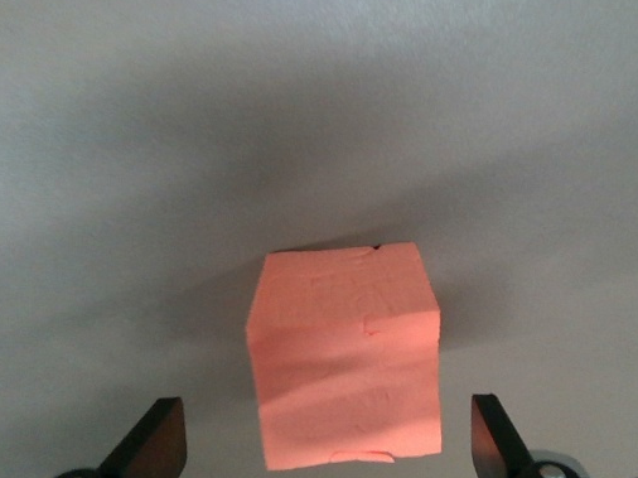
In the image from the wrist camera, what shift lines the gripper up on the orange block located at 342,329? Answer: right by 0.5 cm, up by 2.7 cm
